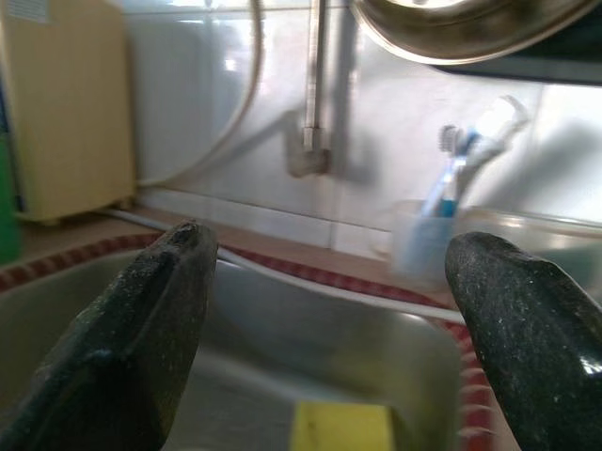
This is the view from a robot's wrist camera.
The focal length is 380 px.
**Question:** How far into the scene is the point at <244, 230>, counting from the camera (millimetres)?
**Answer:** 503

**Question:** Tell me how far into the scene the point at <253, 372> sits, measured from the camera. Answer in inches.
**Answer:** 17.1

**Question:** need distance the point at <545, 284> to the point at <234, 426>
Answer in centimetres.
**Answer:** 39.0

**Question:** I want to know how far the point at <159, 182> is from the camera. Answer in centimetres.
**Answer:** 54.0

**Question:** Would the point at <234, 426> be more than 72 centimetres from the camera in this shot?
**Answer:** No

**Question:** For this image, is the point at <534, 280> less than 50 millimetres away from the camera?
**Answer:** No

